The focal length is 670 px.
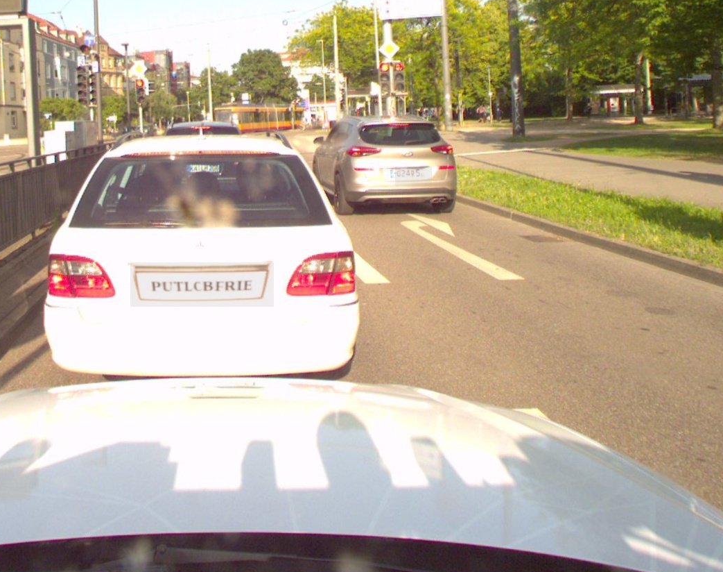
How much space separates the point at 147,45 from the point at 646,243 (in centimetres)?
1761

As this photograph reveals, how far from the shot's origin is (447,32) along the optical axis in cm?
4315

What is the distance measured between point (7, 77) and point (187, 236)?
78.2 m

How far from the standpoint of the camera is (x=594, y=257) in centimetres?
827

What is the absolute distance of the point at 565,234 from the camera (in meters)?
9.66

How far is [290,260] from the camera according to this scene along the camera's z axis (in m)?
3.48

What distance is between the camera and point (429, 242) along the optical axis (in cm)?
896

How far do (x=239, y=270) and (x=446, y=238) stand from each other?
6.00 meters

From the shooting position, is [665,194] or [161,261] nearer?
[161,261]

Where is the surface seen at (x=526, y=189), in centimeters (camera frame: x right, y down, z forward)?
(279, -175, 1287)

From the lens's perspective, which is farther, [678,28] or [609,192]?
[678,28]

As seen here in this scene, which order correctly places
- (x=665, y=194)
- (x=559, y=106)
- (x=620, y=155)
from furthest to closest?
(x=559, y=106) → (x=620, y=155) → (x=665, y=194)

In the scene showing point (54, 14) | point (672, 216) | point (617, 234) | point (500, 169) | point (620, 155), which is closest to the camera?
point (617, 234)

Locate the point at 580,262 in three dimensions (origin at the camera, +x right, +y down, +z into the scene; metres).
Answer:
(2.21, -0.32, 8.04)

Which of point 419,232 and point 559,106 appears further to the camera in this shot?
point 559,106

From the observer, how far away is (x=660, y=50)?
58.5 feet

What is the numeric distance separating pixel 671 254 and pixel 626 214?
206 cm

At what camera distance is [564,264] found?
790 centimetres

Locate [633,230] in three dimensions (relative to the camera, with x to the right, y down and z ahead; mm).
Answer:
(3111, -752, 9106)

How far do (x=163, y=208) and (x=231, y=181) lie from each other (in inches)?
19.7

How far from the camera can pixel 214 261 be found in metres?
3.40

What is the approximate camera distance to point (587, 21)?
2249 centimetres

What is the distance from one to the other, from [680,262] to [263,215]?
5.46 metres
